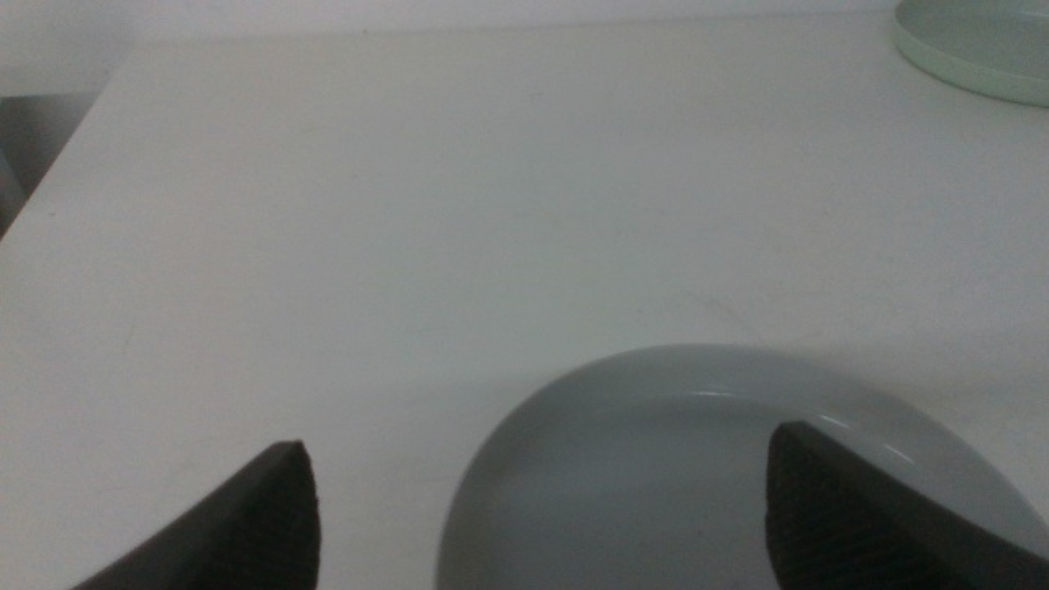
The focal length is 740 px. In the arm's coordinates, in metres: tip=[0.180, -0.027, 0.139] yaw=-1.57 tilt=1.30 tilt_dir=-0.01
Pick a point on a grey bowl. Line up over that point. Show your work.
Grey bowl: pixel (720, 476)
Going straight down, the gripper lands: below the picture
Gap right in the picture ≈ 0.062 m
Gap up in the picture ≈ 0.085 m
Picture right, in the arm's axes = (cos(yaw), sin(yaw)) = (cos(-1.57), sin(-1.57)) = (0.001, -1.000)
Picture up, in the arm's axes = (-sin(yaw), cos(yaw)) = (1.000, 0.001)
Move = gap right × picture right + gap up × picture up = 0.062 × (0.001, -1.000) + 0.085 × (1.000, 0.001) = (0.085, -0.062) m
Goal = tip + move = (0.180, -0.027) + (0.085, -0.062) = (0.265, -0.089) m
Distance to move = √(0.085² + (-0.062)²) = 0.105 m
Lined up to begin with (within 0.02 m)? 0.105 ≥ 0.02, so no
